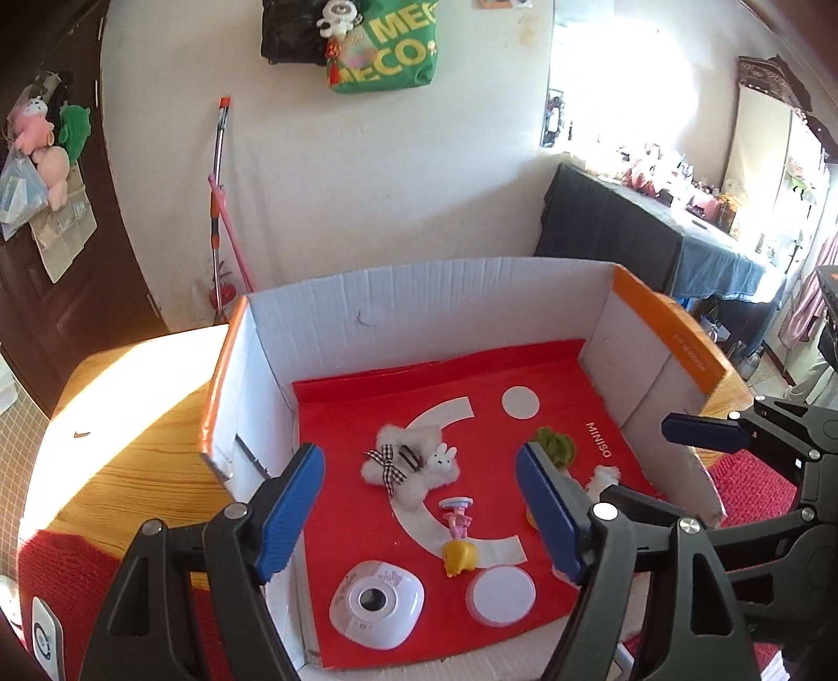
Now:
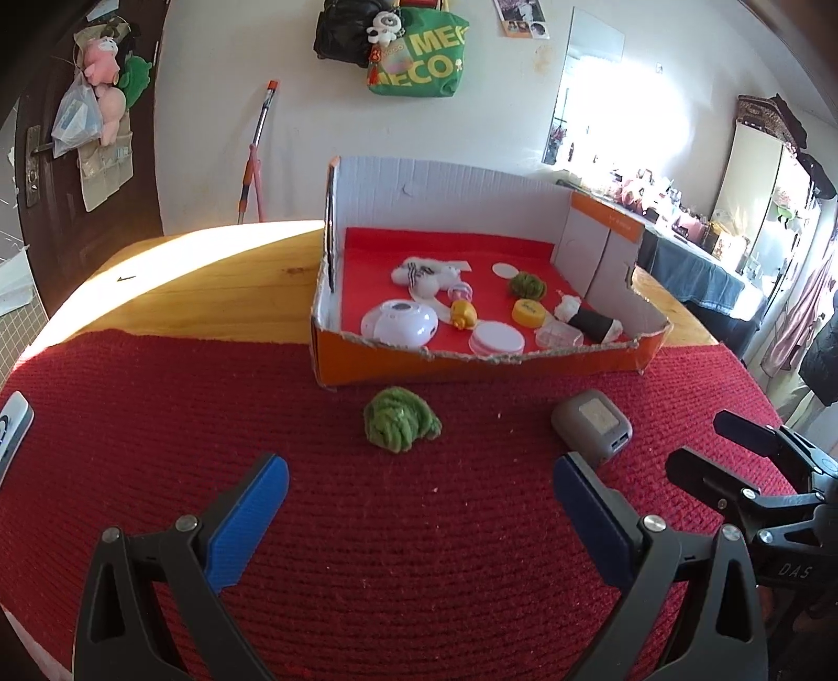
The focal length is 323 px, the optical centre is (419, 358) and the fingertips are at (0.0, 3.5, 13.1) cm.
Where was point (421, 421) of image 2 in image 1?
out of view
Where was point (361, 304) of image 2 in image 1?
[328, 542]
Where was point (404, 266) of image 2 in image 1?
[377, 456]
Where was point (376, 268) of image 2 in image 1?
[344, 437]
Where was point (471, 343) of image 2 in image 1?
[469, 602]
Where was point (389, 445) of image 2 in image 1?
out of view
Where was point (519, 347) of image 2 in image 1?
[529, 605]
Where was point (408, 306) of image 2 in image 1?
[381, 597]
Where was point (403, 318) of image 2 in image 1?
[376, 629]
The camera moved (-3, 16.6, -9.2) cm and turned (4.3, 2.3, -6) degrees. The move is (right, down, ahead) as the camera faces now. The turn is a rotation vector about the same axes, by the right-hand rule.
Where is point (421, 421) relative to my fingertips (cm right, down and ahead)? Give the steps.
In image 1: out of view, so can't triangulate
Depth ≈ 17.2 cm
Right of the camera = (x - centre x) · depth / focal length = (421 - 419) · 17.2 / 323 = 0.1 cm
Down from the camera = (y - centre y) · depth / focal length = (421 - 358) · 17.2 / 323 = 3.4 cm
Offset = (right, down, depth) - fingertips = (0.1, 3.4, 17.2) - (0.0, 3.5, 13.1) = (0.1, -0.1, 4.1) cm
If I closed now, would that point be between the fingertips? no
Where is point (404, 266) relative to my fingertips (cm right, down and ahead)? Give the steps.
In image 1: (377, 456)
Lens distortion: small
Corrected for the turn = (377, 456) rotated by (-4.3, -2.3, 6) degrees = (351, 478)
Shift in y = 478 - 266 = 212 px
Pixels from centre = 478 - 358 = 120 px
Depth = (focal length · move down - pixels from centre · move ahead) / shift = (323 · 16.6 - 120 · (-9.2)) / 212 = (5361.8 - (-1104)) / 212 = 6465.8 / 212 = 30.5 cm
Right of the camera ≈ -1.5 cm
Down from the camera ≈ -9.0 cm
Offset = (right, down, depth) - fingertips = (-1.5, -9.0, 30.5) - (0.0, 3.5, 13.1) = (-1.5, -12.5, 17.4) cm
If I closed now, would that point be between the fingertips? no
